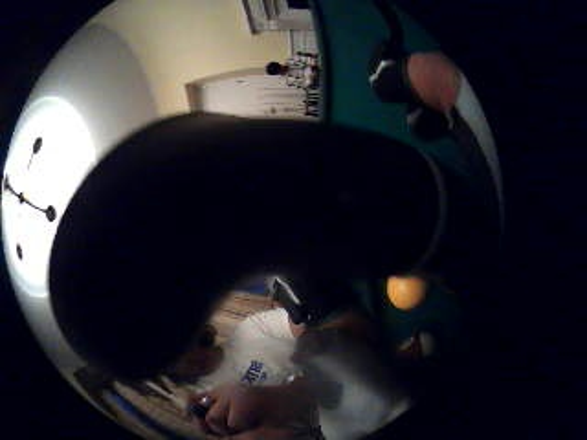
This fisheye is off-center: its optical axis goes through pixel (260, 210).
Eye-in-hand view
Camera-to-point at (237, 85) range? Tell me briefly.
About 2.03 m.
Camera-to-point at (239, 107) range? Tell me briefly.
About 2.27 m.
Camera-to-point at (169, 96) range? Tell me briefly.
About 1.96 m.
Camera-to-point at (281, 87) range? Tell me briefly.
About 1.94 m.
